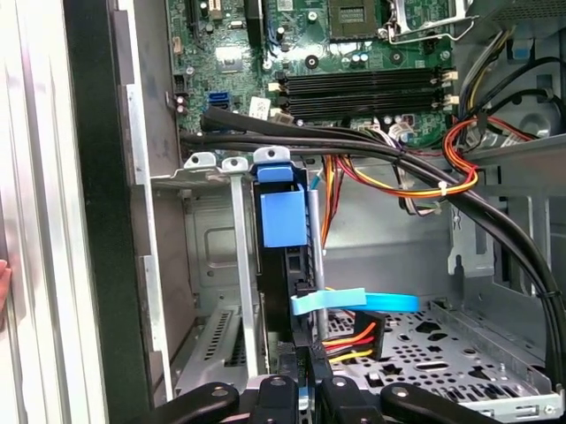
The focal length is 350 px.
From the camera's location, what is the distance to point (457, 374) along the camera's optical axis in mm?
212

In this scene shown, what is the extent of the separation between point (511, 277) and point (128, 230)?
1.076 feet

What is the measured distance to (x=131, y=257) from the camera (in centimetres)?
15.0

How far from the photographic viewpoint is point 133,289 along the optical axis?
151 millimetres

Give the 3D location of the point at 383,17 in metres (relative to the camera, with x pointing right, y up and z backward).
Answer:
(0.087, 0.174, -0.302)

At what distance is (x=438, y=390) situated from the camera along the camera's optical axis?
196mm

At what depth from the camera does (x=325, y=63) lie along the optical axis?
0.303 meters

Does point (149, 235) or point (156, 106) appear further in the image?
point (156, 106)

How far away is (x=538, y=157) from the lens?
0.719ft

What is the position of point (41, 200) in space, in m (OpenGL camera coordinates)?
(-0.223, 0.014, -0.319)

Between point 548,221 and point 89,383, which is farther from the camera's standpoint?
point 89,383

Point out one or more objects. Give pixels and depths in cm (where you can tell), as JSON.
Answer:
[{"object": "cables", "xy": [354, 340]}, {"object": "disk", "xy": [286, 230], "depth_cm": 16.8}]

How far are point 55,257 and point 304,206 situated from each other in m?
0.273

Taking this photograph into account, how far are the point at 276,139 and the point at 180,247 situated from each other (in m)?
0.129

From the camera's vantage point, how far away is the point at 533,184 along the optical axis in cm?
22.5

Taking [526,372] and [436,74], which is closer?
[526,372]

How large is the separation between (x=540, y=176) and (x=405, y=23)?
0.170 meters

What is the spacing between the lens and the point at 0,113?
312 mm
